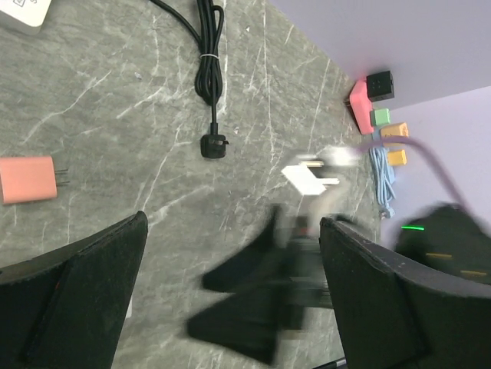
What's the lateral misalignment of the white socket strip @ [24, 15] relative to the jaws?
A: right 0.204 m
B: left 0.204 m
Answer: B
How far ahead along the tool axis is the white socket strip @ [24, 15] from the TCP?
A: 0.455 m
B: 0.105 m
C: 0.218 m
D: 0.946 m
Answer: C
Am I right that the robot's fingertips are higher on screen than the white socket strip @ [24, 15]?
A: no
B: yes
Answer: A
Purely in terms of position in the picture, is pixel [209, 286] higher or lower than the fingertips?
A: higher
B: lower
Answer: B
